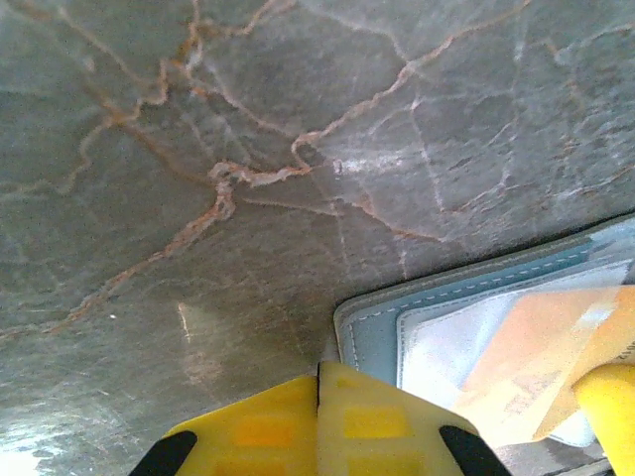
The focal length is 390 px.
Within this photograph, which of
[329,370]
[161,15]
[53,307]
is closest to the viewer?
[161,15]

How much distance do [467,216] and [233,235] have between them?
0.145 feet

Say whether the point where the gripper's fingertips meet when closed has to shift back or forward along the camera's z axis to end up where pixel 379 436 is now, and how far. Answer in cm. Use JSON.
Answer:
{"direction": "back", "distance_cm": 2.7}

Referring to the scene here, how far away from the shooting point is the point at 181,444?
6.1cm

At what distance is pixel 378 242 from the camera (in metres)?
0.073

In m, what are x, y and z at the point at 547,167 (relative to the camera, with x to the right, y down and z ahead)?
(0.043, -0.013, 0.072)

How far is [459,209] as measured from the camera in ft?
0.239

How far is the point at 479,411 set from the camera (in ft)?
0.388

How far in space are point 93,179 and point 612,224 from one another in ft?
0.334

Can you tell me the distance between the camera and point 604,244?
87 mm

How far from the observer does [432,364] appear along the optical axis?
3.79 inches

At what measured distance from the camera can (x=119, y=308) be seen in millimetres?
67

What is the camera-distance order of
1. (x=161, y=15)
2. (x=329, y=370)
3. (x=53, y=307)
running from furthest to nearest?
(x=329, y=370) → (x=53, y=307) → (x=161, y=15)

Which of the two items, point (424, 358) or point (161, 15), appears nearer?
point (161, 15)

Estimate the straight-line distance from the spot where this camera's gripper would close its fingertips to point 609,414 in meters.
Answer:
0.088

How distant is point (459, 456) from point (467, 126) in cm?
5.0

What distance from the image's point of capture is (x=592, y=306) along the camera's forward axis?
0.096 metres

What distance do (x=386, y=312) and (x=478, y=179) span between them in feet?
0.107

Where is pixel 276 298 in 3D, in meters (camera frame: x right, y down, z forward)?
(-0.007, 0.012, 0.075)

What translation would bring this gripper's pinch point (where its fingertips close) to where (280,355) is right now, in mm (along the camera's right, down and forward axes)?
(-8, -8, -6)

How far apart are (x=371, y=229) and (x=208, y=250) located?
2.8 centimetres

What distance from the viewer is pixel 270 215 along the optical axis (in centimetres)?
6.2

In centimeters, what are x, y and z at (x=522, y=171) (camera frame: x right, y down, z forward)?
(3.8, -1.2, 7.1)

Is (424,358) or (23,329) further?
(424,358)

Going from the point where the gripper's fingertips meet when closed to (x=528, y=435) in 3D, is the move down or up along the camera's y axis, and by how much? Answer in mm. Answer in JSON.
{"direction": "down", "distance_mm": 36}

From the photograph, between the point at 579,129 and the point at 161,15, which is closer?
the point at 161,15
